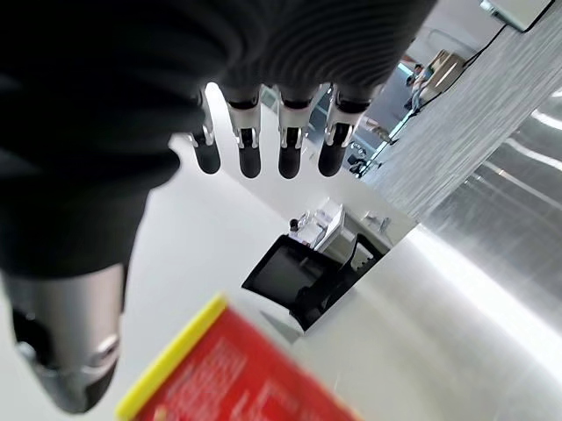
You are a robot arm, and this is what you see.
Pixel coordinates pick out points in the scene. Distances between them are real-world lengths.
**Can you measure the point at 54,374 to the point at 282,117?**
14.2 centimeters

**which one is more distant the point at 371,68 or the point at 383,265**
the point at 383,265

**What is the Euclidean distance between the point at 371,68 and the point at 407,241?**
47.8 centimeters

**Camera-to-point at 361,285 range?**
55.3 centimeters

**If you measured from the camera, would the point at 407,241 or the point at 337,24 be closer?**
the point at 337,24

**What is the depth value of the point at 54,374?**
7.5 centimeters

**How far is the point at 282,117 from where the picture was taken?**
15.2 centimeters

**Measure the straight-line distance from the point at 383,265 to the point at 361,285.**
6.2 centimeters

